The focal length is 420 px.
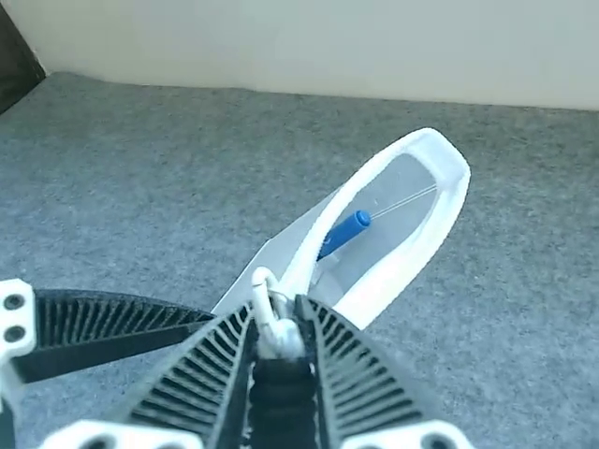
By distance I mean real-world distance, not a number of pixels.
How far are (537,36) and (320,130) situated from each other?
0.23 meters

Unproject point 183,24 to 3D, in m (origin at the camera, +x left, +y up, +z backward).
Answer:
(0.160, 0.251, -0.531)

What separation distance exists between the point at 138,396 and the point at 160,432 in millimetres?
12

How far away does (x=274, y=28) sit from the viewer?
494 millimetres

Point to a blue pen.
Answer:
(343, 231)

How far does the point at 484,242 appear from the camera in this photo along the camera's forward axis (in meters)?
0.34

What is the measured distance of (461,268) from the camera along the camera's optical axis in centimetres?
33.0

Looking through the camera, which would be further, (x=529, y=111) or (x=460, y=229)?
(x=529, y=111)

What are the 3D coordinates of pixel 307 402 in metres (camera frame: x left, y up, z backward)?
(0.001, -0.045, -0.107)

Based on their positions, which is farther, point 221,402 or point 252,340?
point 252,340

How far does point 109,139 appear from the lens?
0.51m

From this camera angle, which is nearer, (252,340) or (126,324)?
(252,340)

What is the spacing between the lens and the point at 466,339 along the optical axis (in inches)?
11.51

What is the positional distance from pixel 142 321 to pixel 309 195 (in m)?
0.26

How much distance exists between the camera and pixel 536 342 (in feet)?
0.93

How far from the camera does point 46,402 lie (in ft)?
0.99

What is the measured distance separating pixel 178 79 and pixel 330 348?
1.889 ft

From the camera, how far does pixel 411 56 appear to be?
1.541 feet
